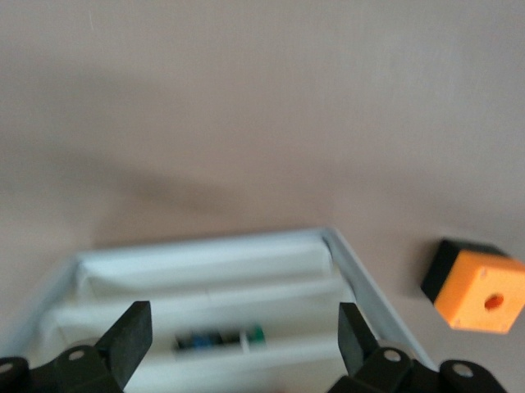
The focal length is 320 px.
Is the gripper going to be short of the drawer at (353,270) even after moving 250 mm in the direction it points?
no

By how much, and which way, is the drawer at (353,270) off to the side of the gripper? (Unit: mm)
right by 88 mm

